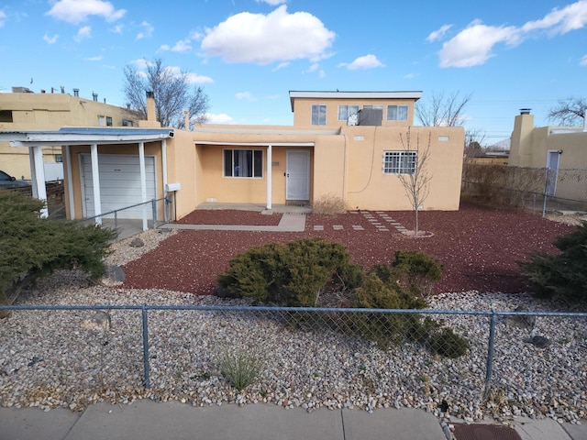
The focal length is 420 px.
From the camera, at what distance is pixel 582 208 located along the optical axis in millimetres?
16234

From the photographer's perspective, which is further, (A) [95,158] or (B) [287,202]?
(B) [287,202]

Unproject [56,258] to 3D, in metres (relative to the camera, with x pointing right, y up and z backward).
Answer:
(-3.02, -0.48, -5.32)

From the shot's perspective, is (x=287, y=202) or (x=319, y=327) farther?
(x=287, y=202)

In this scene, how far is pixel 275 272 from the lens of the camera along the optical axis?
479 cm

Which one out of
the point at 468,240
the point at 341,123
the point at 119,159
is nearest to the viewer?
the point at 468,240

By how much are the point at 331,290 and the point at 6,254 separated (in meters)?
3.73

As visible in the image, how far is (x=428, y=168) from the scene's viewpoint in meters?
15.4

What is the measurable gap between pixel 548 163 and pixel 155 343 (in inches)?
867

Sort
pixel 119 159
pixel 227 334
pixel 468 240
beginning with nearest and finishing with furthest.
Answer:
pixel 227 334 → pixel 468 240 → pixel 119 159

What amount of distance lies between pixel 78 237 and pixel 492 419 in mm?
5207

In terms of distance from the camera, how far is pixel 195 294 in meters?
6.18

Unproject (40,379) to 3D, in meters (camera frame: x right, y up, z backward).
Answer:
(-2.26, -1.43, -3.74)

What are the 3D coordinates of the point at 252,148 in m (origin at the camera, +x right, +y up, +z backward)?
(-1.59, 2.77, -16.27)

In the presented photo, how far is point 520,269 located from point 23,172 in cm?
3084

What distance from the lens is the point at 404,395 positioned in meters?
3.51

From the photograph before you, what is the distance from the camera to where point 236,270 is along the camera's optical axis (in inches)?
190

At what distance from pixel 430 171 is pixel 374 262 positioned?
8.61 meters

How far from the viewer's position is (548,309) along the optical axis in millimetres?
5504

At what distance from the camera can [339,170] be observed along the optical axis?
1505cm

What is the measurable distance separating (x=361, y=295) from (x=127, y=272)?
474cm

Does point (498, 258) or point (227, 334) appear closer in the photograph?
point (227, 334)

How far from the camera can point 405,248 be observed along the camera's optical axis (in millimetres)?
9352
